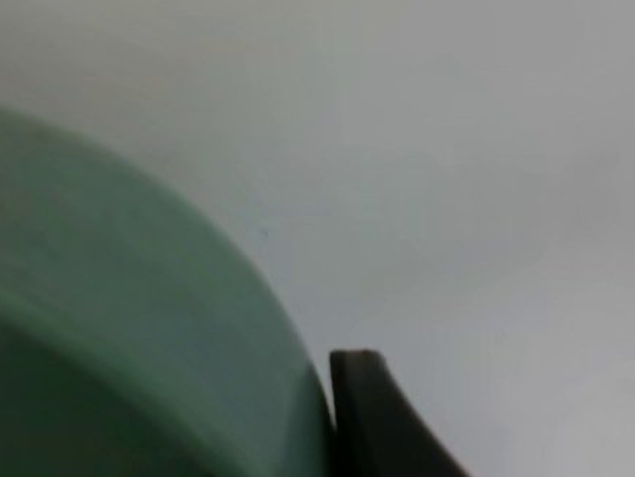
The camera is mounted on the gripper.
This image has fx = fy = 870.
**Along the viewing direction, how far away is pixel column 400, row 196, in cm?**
19.4

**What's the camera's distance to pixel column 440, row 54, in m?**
0.191

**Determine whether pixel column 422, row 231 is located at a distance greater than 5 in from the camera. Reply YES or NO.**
YES

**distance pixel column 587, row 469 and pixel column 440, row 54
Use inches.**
3.8

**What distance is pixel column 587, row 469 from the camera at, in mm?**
194

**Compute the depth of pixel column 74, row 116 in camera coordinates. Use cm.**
19.6

